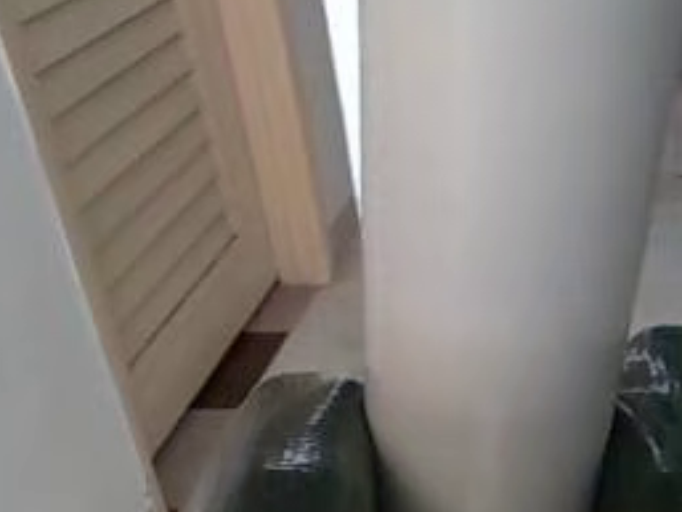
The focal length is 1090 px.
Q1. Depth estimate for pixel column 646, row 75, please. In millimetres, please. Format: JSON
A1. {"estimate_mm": 70}

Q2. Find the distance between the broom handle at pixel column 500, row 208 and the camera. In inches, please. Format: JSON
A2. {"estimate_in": 3}

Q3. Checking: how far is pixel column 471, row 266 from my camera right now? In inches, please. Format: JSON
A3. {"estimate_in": 3}

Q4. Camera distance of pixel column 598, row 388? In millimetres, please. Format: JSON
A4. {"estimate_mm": 78}

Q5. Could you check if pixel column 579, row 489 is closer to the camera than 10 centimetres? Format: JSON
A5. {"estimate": true}

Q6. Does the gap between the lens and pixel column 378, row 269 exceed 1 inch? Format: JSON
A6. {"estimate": true}

